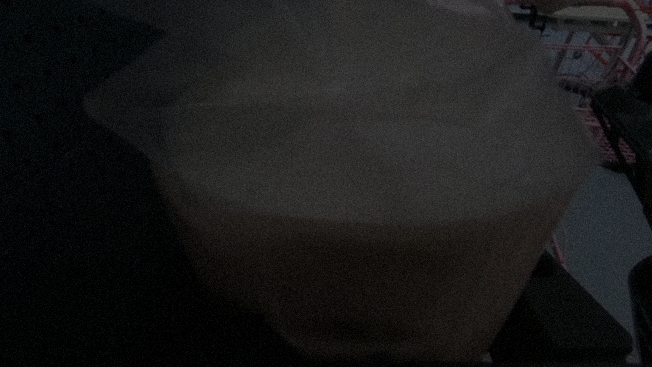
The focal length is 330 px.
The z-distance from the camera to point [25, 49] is 27 cm.
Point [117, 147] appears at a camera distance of 36 cm.
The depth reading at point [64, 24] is 30 cm.
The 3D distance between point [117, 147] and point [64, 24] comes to 12 cm.
